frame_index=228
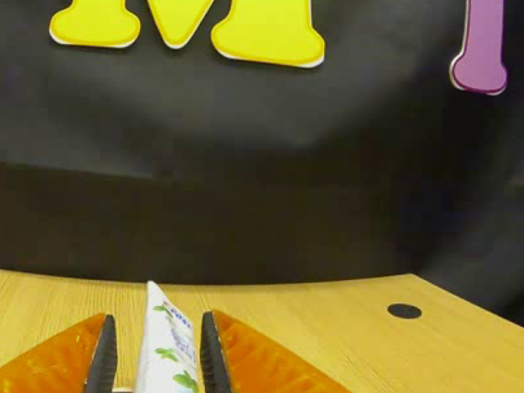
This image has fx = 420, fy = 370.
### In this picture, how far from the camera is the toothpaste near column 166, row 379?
Approx. 11.2cm

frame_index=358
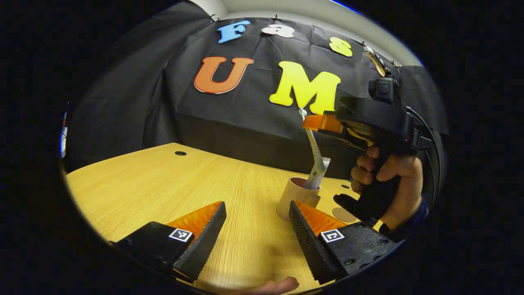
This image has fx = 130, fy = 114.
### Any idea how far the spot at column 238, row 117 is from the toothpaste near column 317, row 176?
Approx. 46.5cm

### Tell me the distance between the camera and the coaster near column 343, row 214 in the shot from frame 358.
Approx. 27.9cm

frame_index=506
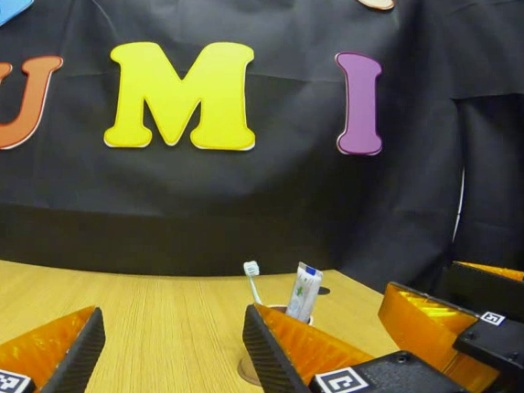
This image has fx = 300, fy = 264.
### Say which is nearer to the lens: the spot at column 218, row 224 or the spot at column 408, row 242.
The spot at column 218, row 224

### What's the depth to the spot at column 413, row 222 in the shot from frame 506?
Approx. 59.2cm

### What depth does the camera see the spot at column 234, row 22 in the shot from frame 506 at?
Approx. 46.9cm

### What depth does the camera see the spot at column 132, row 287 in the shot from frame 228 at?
Approx. 50.9cm

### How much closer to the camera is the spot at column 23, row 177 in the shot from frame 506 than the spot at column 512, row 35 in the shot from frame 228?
21.5cm

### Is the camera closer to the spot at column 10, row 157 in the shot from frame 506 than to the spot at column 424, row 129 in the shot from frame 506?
Yep

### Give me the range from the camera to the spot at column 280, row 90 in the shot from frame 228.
Approx. 50.6cm

